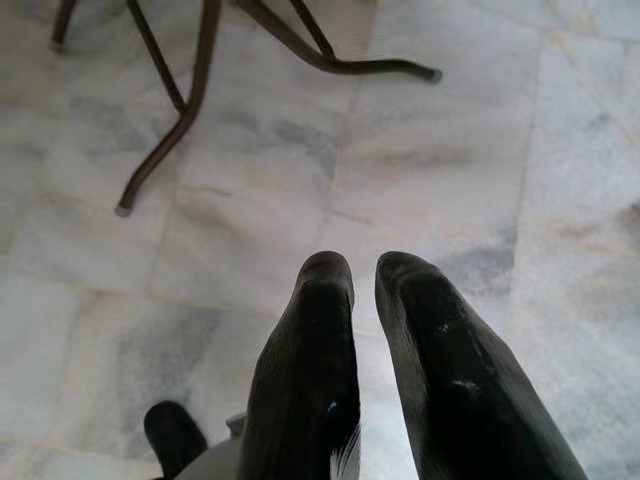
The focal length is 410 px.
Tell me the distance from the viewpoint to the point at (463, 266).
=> Roughly 691 millimeters.
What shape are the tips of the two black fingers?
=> Rounded
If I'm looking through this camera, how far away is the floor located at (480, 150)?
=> Depth: 746 millimeters.
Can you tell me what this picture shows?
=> Two black gripper fingers point out over a pale marble tiled floor, with bent brown metal legs at the top and a dark rounded object at the bottom left.
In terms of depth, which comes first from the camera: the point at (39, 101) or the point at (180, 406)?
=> The point at (180, 406) is the nearer one.
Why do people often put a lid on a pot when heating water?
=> A lid keeps the heat in, so the water boils sooner.
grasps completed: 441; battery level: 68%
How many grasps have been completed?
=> 441 grasps
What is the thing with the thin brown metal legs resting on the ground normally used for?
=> Legs like those usually hold up a piece of furniture, such as a chair or table, so people can sit or put things on it.
